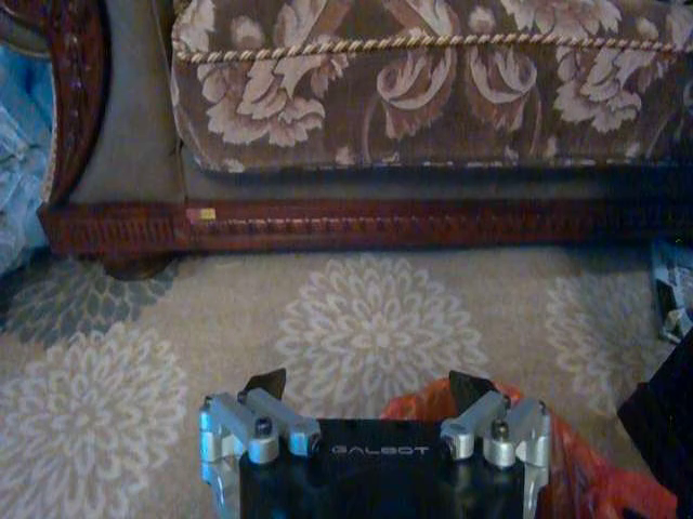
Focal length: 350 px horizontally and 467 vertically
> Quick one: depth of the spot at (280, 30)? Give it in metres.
About 0.541 m from the camera.
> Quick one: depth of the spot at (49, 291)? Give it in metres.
About 0.757 m from the camera.
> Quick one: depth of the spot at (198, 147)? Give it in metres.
About 0.584 m from the camera.
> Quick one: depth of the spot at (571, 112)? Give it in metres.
About 0.647 m from the camera.
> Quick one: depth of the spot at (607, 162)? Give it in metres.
About 0.702 m from the camera.
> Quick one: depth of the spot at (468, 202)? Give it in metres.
About 0.818 m from the camera.
